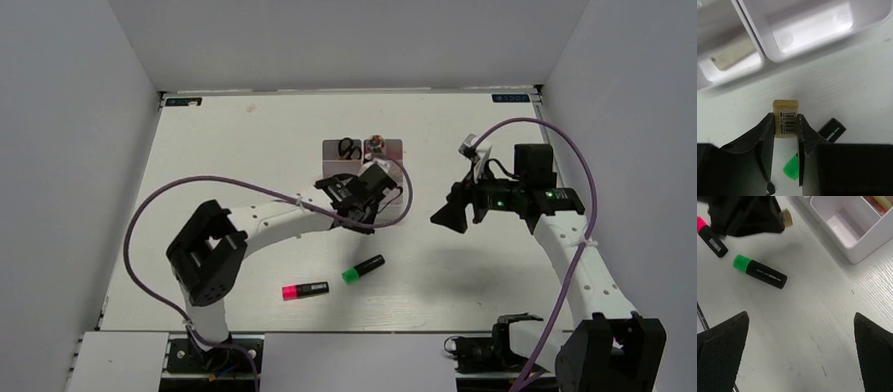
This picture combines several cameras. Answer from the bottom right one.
Does the green highlighter seen at <759, 272> measure less than 50 mm from side to side? Return a boolean. -> True
I want to know how far the green highlighter seen at <759, 272> is from the camera. Reply in plain English. -> Close to 349 mm.
